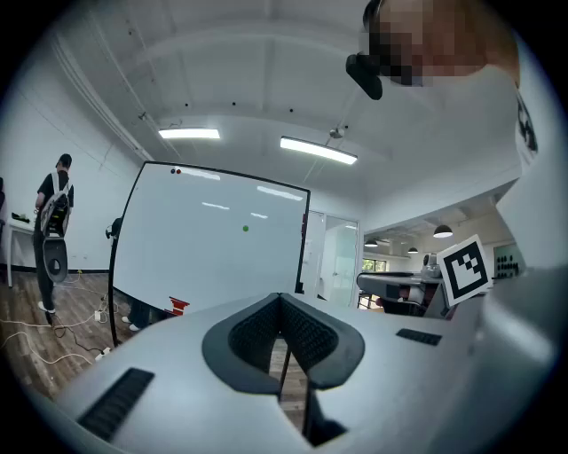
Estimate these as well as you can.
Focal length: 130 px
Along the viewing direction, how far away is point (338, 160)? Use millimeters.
roughly 1868mm

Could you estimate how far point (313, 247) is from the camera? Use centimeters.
roughly 282.6cm

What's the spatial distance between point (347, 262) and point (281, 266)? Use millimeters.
roughly 2909mm

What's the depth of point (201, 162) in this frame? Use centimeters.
roughly 295.9cm

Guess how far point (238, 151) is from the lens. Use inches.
roughly 105.7in

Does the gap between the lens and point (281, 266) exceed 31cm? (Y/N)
Y

